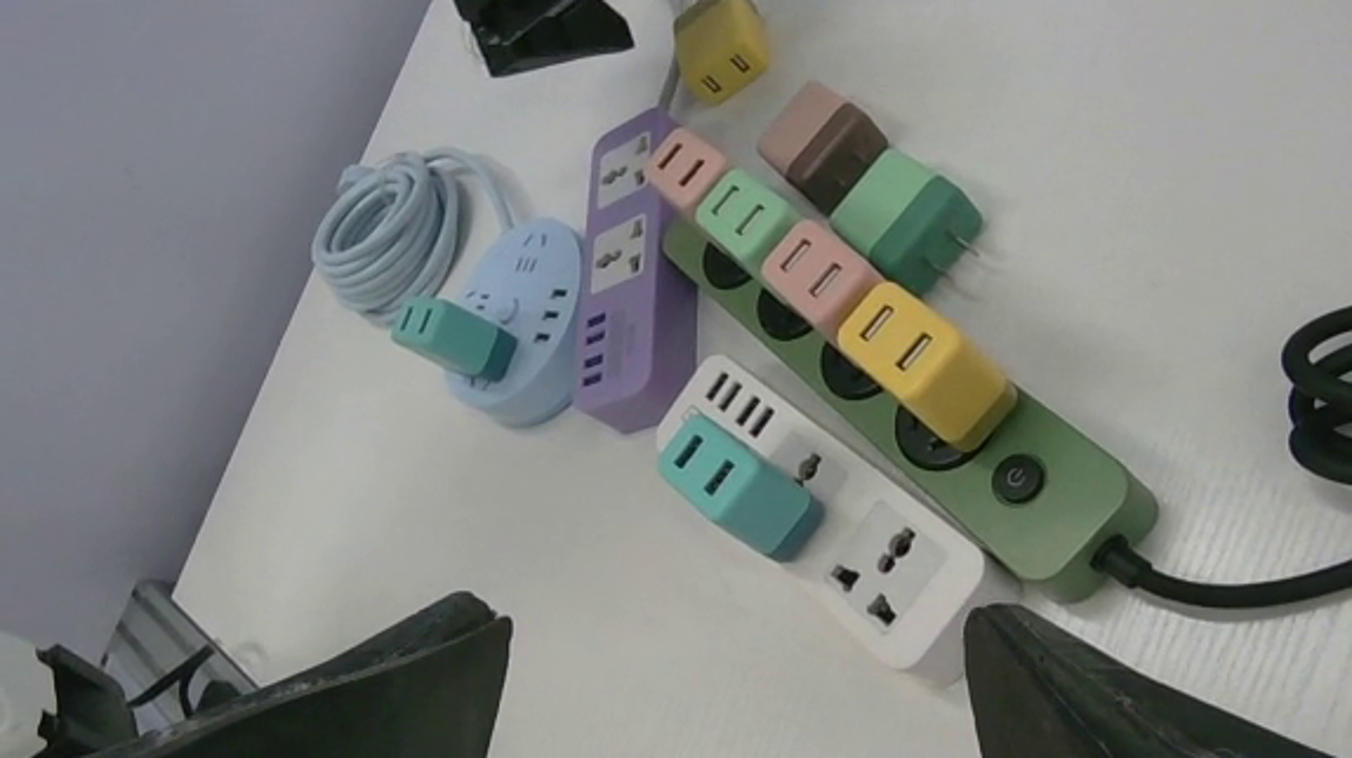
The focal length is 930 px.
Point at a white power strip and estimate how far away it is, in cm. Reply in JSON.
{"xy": [891, 570], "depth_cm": 30.3}
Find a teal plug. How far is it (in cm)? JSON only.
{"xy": [740, 493], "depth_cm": 29.1}
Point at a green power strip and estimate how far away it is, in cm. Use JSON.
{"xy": [1039, 495], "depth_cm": 28.2}
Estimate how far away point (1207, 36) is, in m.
0.324
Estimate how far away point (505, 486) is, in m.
0.488
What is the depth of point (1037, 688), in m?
0.113
